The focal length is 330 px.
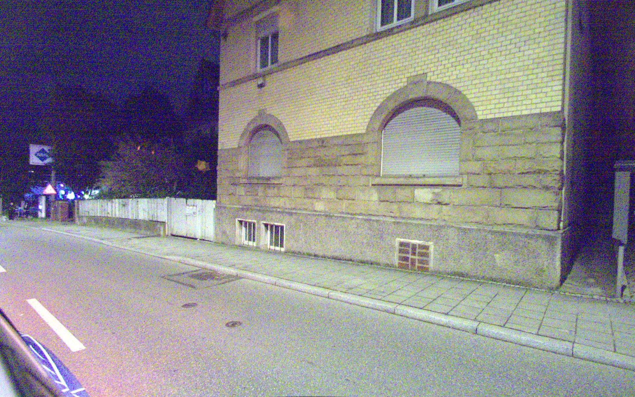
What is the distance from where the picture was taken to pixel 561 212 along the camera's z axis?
193 inches

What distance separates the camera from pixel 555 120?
4.95 metres

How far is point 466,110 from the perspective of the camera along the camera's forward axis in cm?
581

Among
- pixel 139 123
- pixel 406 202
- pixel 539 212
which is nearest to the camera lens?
pixel 539 212

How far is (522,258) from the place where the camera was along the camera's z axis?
5181mm

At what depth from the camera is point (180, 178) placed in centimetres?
1808

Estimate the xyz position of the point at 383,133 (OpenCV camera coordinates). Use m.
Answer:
(1.53, -1.33, 7.11)

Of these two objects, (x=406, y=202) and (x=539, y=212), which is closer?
(x=539, y=212)

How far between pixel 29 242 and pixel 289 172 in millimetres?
11707

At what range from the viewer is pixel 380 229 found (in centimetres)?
683

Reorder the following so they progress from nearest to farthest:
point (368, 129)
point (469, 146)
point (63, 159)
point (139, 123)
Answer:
point (469, 146), point (368, 129), point (63, 159), point (139, 123)

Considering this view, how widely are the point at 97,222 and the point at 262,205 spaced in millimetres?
14360

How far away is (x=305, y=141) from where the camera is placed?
27.4ft

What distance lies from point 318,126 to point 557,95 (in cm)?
471

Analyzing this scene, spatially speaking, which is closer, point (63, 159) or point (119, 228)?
point (119, 228)

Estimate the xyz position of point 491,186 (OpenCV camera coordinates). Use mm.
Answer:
(3009, -180, 5548)

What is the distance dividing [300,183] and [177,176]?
37.4 ft

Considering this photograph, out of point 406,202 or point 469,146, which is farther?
point 406,202

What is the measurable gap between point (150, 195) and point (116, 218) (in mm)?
3176

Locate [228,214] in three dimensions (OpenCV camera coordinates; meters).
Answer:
(-2.68, 0.53, 10.46)

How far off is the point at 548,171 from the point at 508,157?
2.00ft

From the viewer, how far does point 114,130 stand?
96.6ft

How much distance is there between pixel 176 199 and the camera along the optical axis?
1295cm
